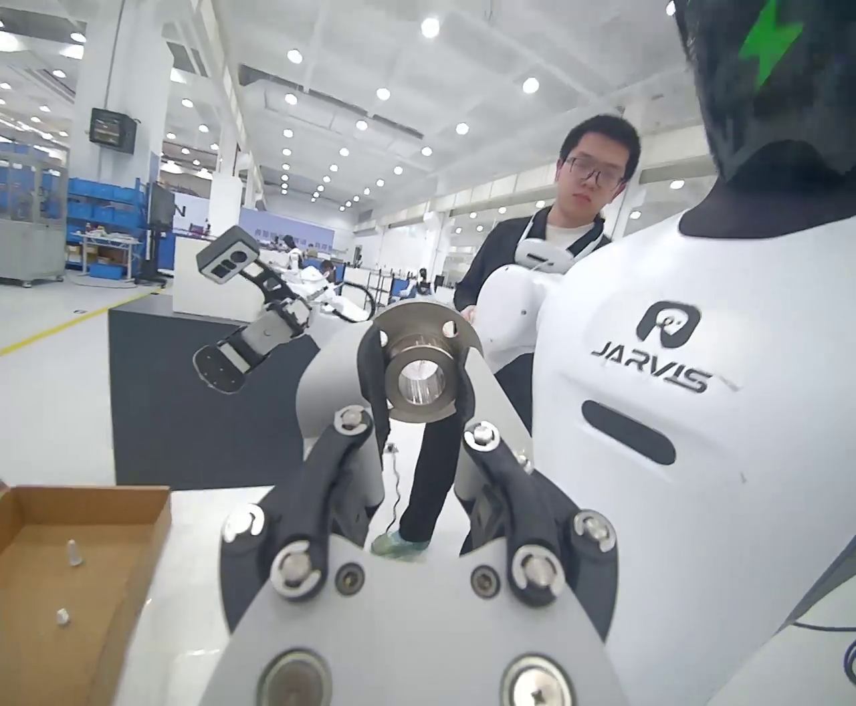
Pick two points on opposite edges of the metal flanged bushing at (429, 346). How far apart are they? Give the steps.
Real size ~ 5.0 cm
Edges: (422, 301), (441, 418)
Apparent size = sqrt((441 - 422)**2 + (418 - 301)**2) = 119 px
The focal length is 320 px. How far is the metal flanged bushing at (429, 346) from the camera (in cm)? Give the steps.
Distance from the camera = focal length * real size / apparent size = 320 * 5.0 / 119 = 13.4 cm
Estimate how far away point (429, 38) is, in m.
4.173
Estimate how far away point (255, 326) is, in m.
0.381
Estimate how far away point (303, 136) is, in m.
6.743
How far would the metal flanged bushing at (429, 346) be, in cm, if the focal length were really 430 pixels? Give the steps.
Distance from the camera = focal length * real size / apparent size = 430 * 5.0 / 119 = 18.1 cm
